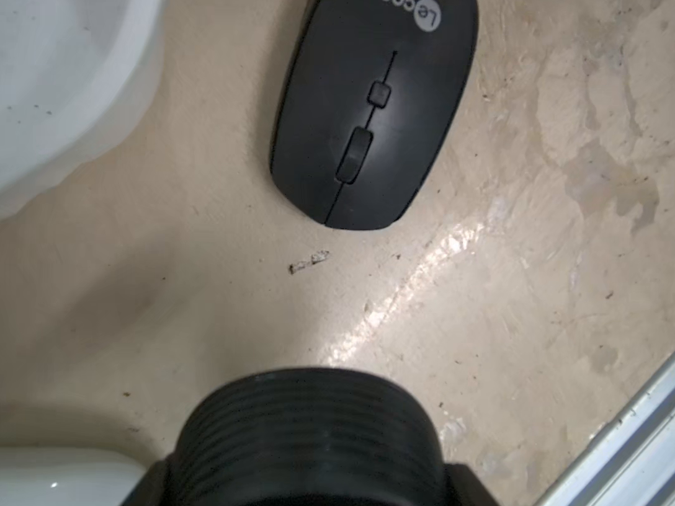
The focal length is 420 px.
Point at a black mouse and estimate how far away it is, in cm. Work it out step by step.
Position in the image: (389, 32)
Edge pixels: (293, 54), (457, 103)
Apparent span = √((457 - 293)² + (103 - 54)²) = 171 px
Physical span ≈ 5.5 cm
Depth = focal length · physical span / apparent span = 420 · 5.5 / 171 = 13.5 cm
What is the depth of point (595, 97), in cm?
17.1
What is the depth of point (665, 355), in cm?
18.7
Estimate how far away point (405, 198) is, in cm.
14.2
